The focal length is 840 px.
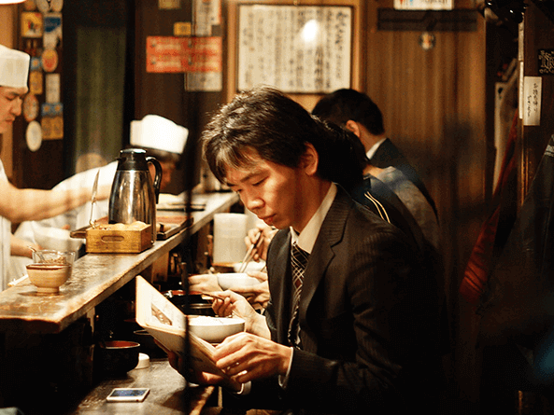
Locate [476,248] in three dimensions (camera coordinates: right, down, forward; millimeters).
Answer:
(909, 187, 3859)

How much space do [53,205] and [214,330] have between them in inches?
65.6

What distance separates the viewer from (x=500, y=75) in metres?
5.63

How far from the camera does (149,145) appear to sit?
4.94m

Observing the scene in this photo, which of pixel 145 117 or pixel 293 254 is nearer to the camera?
pixel 293 254

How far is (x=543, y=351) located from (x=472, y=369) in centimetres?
430

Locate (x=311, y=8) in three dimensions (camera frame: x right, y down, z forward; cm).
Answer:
(24, -136, 579)

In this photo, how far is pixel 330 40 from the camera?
19.0ft

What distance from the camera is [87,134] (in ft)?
18.9

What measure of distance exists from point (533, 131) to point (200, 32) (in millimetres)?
2963

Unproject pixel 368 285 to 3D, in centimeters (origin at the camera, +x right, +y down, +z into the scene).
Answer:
(21, 18, 195)

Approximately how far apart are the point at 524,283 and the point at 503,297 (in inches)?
5.3

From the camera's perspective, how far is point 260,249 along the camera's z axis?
4135 mm

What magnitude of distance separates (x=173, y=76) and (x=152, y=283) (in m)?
2.30

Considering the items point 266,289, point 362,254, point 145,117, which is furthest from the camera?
point 145,117

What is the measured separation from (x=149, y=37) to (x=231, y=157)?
383 centimetres

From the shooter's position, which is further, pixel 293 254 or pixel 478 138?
pixel 478 138

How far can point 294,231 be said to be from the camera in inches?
88.6

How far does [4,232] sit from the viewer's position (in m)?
3.89

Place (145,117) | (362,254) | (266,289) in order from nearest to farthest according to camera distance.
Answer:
(362,254) → (266,289) → (145,117)

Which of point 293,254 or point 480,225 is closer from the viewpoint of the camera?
point 293,254

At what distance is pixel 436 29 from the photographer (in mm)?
5618

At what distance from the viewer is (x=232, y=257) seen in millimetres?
4331
